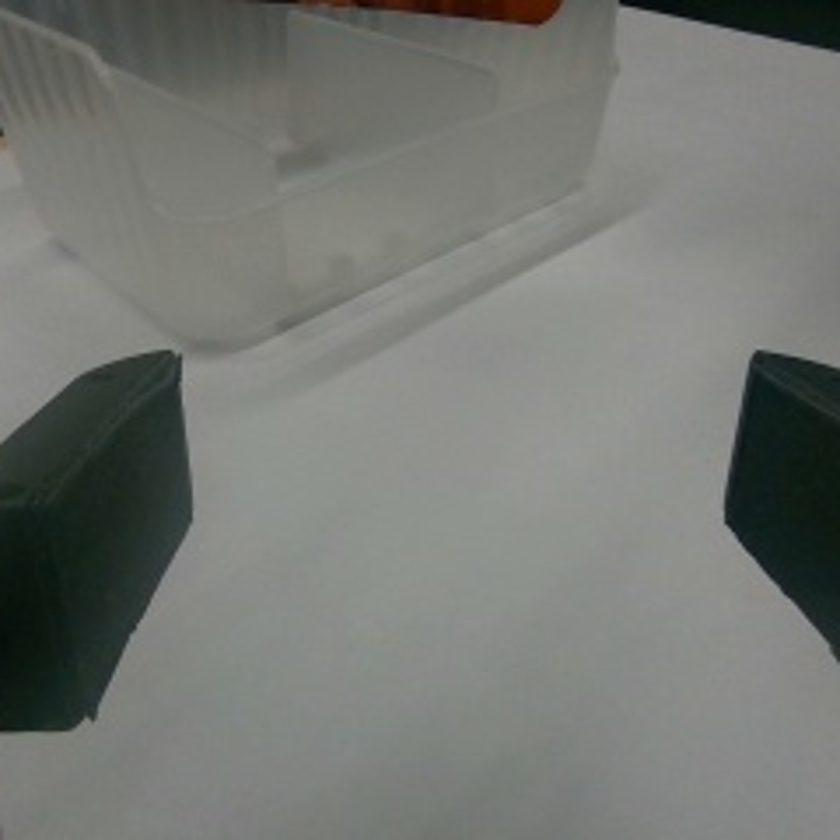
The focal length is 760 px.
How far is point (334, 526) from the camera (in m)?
0.194
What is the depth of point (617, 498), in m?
0.204
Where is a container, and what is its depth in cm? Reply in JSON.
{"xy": [197, 225], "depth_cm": 22.2}
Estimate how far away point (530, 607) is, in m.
0.176
